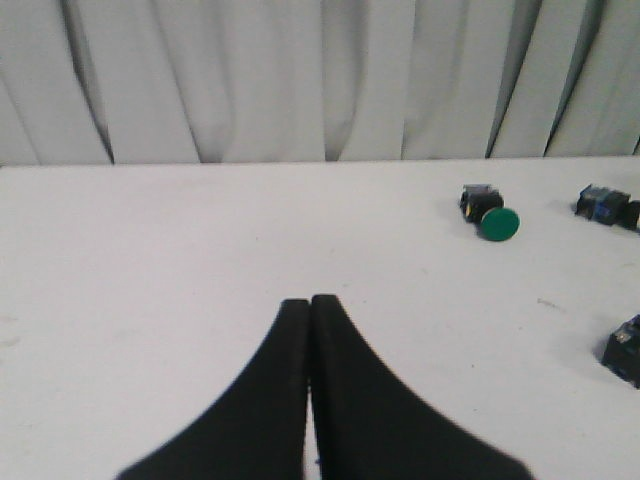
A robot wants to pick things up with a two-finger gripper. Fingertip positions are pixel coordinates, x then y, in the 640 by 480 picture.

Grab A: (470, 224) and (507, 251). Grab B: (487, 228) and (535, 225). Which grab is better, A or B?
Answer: A

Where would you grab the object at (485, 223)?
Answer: [[472, 237], [520, 233]]

